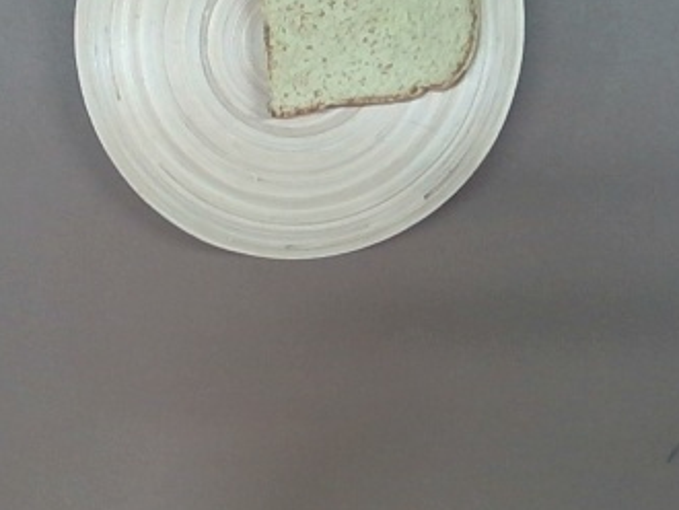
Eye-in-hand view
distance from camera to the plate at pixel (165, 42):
54.9 cm
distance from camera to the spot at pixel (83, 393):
61.6 cm
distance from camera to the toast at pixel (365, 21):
54.2 cm
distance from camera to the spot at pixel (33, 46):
55.9 cm
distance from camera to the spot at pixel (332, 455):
64.6 cm
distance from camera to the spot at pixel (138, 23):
54.1 cm
